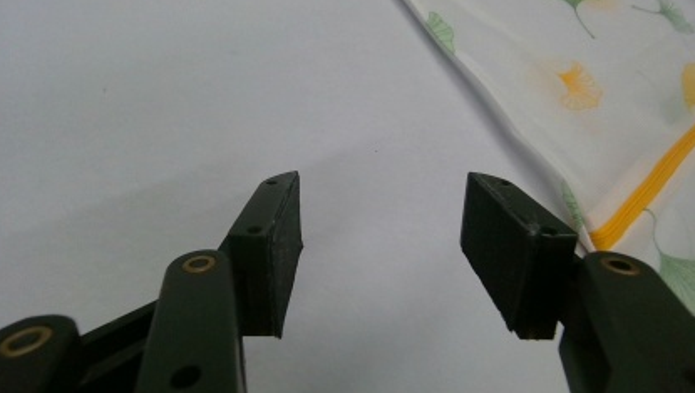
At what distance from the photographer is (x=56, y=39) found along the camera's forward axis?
15.0cm

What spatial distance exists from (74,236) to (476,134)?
18.9 centimetres

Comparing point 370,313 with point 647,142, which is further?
point 647,142

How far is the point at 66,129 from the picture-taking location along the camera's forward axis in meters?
0.139

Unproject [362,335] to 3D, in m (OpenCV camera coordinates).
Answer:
(0.006, 0.055, 0.144)

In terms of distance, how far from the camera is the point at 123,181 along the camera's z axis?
0.454ft

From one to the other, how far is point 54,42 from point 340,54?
12.7 centimetres

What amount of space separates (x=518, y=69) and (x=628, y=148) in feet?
0.292

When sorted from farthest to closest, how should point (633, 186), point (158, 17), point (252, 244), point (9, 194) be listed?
point (633, 186)
point (158, 17)
point (9, 194)
point (252, 244)

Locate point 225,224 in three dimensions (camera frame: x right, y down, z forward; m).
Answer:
(-0.049, 0.011, 0.144)

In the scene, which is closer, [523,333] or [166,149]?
[523,333]

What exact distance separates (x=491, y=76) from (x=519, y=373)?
0.163 metres

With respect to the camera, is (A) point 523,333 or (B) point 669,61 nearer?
(A) point 523,333

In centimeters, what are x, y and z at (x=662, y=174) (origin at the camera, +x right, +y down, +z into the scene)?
(20.4, -1.4, 23.4)

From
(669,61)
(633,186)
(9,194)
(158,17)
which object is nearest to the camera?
(9,194)

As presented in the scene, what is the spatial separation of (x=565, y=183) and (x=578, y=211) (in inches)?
0.70

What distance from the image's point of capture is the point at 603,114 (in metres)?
0.239

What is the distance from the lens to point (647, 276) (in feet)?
0.216

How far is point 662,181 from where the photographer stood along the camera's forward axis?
232 mm

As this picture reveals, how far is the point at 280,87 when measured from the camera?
6.82 inches

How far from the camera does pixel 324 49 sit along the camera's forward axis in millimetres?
189

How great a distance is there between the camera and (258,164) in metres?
0.157

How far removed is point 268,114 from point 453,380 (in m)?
0.139
